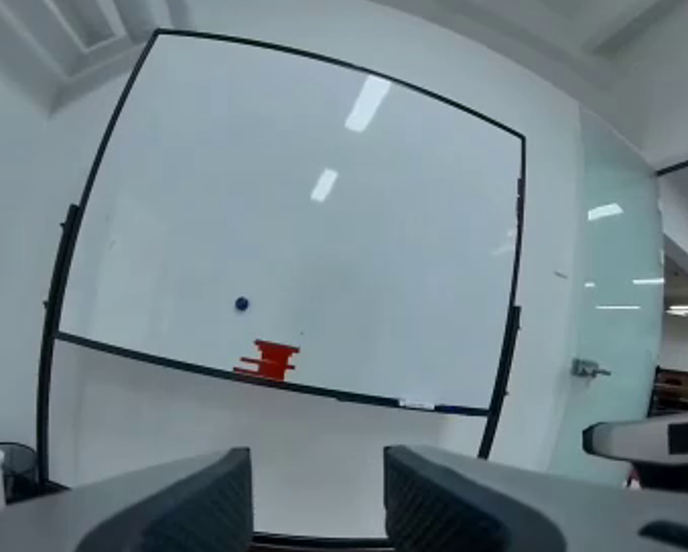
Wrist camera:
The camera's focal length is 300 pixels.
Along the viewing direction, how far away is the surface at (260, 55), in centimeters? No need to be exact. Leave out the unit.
77

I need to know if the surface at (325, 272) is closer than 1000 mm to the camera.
Yep

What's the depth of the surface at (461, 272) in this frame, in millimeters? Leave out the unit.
832

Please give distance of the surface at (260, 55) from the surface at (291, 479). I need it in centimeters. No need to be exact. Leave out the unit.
138

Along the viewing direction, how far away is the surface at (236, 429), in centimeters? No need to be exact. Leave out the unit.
94

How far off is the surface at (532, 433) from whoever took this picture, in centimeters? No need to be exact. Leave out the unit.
116

